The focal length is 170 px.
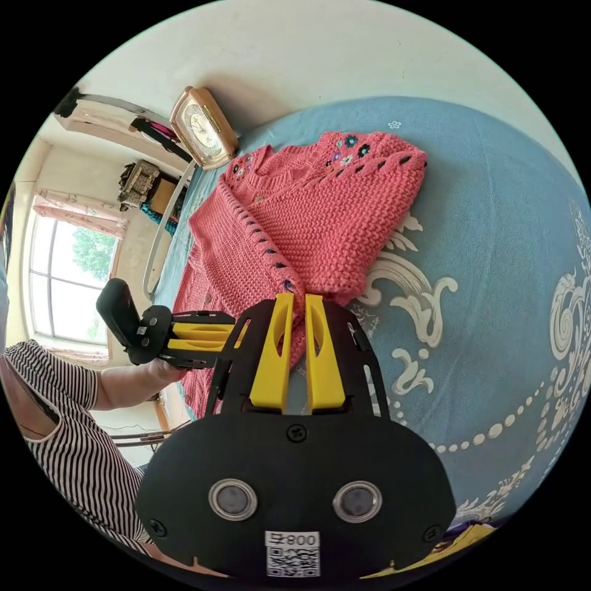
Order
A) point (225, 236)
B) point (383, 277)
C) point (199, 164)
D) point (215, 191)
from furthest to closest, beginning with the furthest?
point (199, 164) > point (215, 191) > point (225, 236) > point (383, 277)

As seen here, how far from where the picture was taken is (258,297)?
22.4 cm

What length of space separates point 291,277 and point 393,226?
11.5 cm

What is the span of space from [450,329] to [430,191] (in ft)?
0.493

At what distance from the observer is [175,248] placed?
661mm

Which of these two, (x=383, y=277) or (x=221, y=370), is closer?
(x=221, y=370)

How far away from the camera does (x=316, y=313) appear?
0.103m

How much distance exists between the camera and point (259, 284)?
0.735ft

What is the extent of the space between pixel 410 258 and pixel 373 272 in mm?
43

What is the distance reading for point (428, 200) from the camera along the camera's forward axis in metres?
0.139

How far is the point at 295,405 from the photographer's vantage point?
207mm

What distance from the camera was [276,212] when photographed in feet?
0.787

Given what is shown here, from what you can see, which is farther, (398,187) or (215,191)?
(215,191)

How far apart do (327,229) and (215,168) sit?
2.327ft

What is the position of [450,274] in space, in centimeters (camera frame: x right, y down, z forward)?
(14.7, -2.6, 12.6)

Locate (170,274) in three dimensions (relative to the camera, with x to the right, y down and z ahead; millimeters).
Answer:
(-561, -117, 640)

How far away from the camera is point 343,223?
16.7 centimetres

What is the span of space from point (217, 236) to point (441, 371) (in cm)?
41.8

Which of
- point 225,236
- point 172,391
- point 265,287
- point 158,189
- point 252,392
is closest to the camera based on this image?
point 252,392

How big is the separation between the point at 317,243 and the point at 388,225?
8.1cm

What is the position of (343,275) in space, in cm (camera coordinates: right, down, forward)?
(4.1, -2.3, 15.3)

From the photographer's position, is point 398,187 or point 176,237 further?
point 176,237

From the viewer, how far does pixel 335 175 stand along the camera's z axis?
178 millimetres
